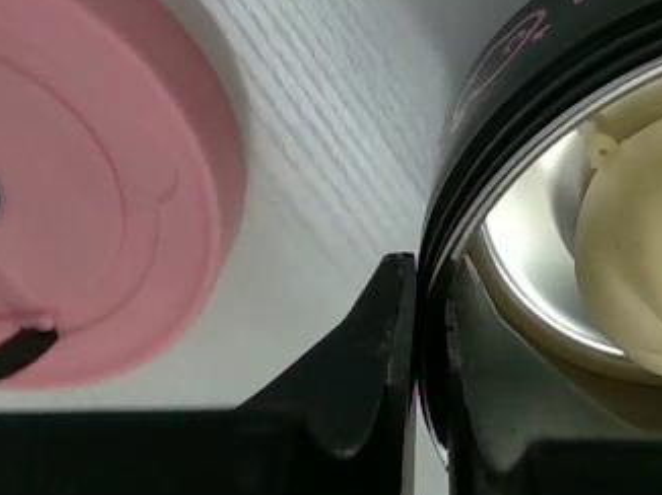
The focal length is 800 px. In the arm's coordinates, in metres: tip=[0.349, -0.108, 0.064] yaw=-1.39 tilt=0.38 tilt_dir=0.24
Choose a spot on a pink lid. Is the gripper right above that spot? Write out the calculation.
Pink lid: at (31, 76)
Where the gripper would land: (433, 156)
Error right in the image ≈ -0.083 m
Error up in the image ≈ 0.027 m
Image right, in the arm's axes = (cos(yaw), sin(yaw)) = (cos(-1.39), sin(-1.39)) = (0.180, -0.984)
Image up, in the arm's axes = (-sin(yaw), cos(yaw)) = (0.984, 0.180)
Move = error right * image right + error up * image up = -0.083 * (0.180, -0.984) + 0.027 * (0.984, 0.180) = (0.012, 0.087) m
Goal = tip + move = (0.349, -0.108) + (0.012, 0.087) = (0.361, -0.021) m
Distance to move = sqrt(0.012^2 + 0.087^2) = 0.088 m
Lined up (within 0.02 m)? 0.088 >= 0.02, so no
